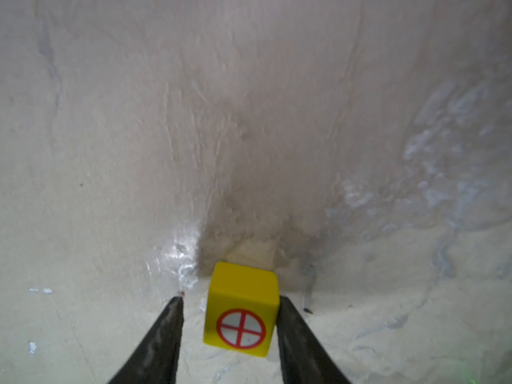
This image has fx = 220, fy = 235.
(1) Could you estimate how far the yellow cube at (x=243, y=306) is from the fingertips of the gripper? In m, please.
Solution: The yellow cube at (x=243, y=306) is 0.012 meters away.
